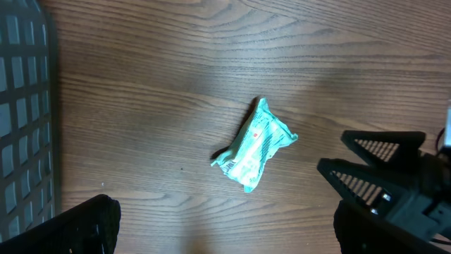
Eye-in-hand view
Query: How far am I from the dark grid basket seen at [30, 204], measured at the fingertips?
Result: Something like 25.2 centimeters.
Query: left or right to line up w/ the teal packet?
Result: I'm going with right.
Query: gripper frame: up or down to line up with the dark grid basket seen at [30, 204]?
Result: Go down.
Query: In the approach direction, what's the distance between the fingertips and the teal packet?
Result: Roughly 20.6 centimeters.
